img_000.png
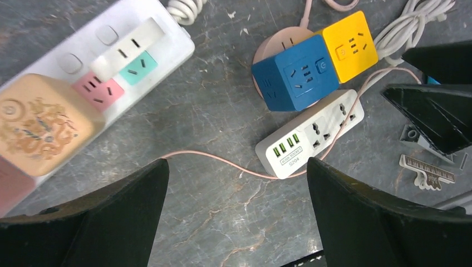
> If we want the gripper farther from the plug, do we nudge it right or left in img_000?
right
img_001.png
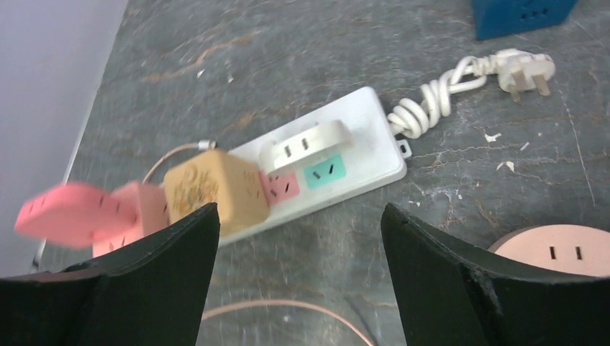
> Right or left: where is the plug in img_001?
right
